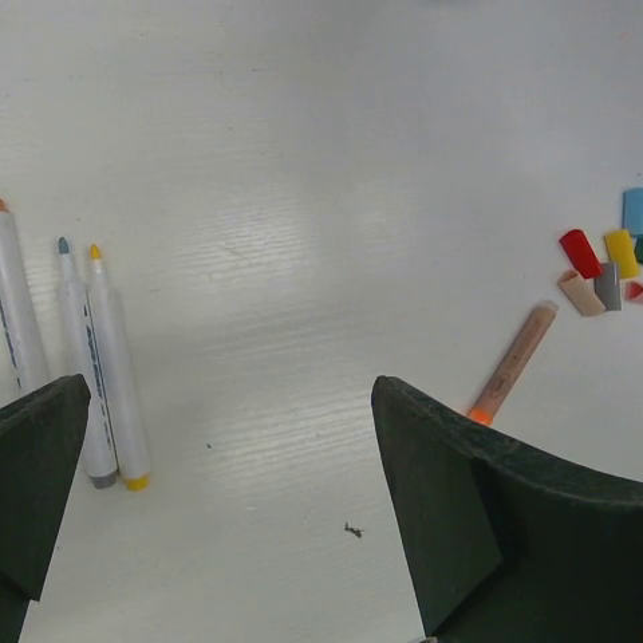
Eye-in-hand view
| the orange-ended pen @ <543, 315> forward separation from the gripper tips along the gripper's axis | 115 mm |
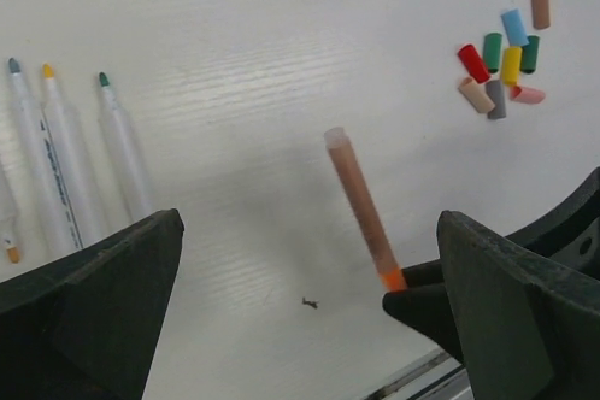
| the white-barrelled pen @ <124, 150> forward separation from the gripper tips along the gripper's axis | 77 mm |
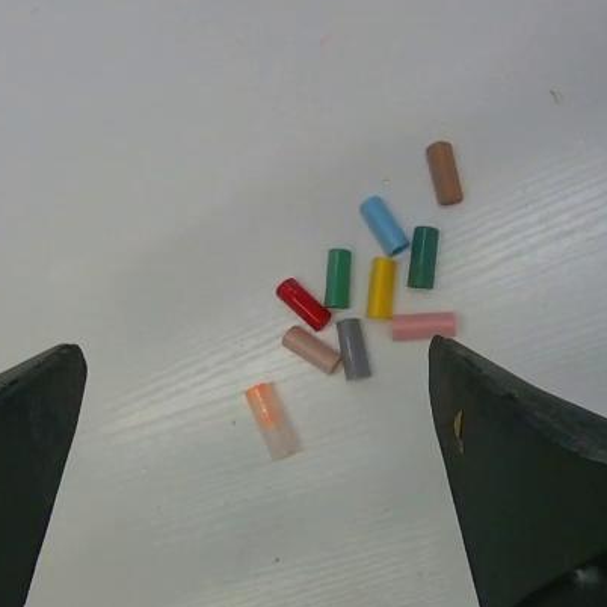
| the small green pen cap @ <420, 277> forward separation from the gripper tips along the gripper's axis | 108 mm |
